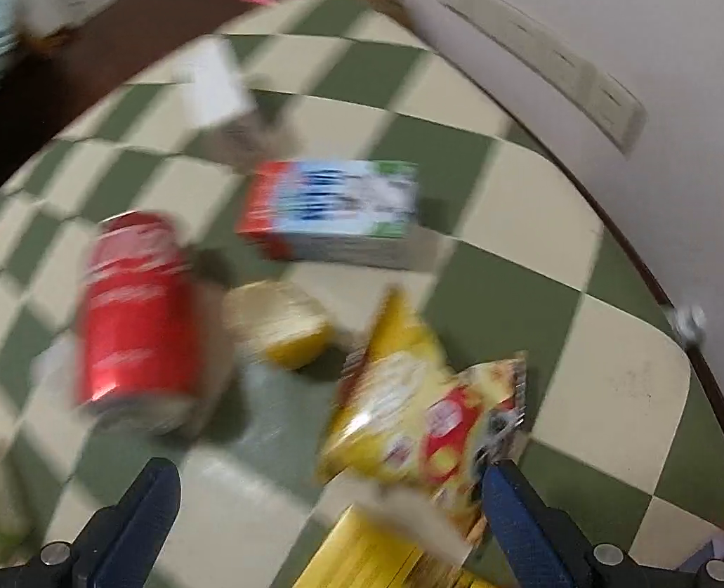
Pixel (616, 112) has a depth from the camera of 0.467 metres.
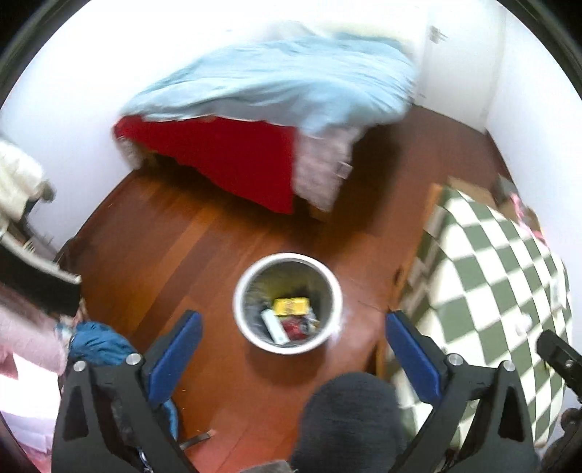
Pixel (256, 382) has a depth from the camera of 0.632 metres.
